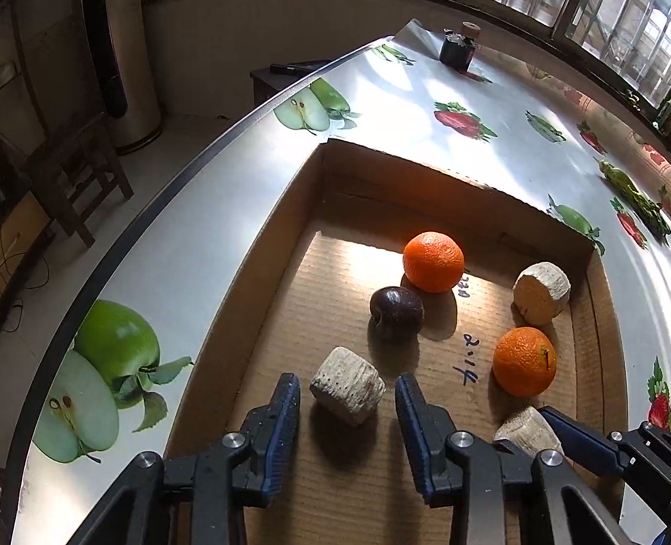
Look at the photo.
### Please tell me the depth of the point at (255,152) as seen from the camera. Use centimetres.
Approx. 18.6 centimetres.

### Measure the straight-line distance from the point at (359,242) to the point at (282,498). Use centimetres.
Approx. 13.7 centimetres.

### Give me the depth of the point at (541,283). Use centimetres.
Approx. 14.0 centimetres.

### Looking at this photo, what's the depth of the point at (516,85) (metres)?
Approx. 0.426 metres.

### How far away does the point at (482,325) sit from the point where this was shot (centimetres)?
Approx. 15.1 centimetres.

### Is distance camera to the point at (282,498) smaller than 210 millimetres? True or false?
True.

